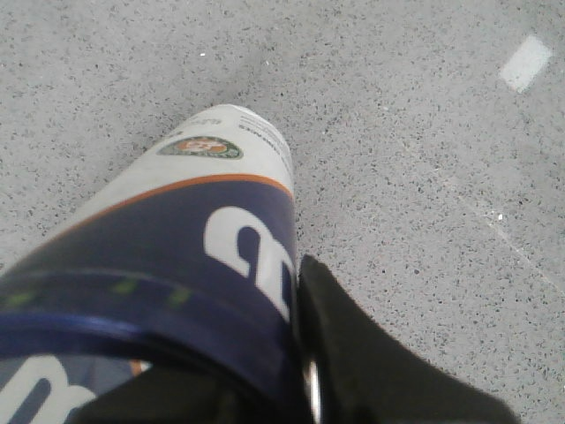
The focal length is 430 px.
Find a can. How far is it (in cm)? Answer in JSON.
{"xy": [171, 269], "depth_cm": 7.8}
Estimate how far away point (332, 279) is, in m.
0.105
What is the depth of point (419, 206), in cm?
30.2
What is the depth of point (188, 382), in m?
0.066
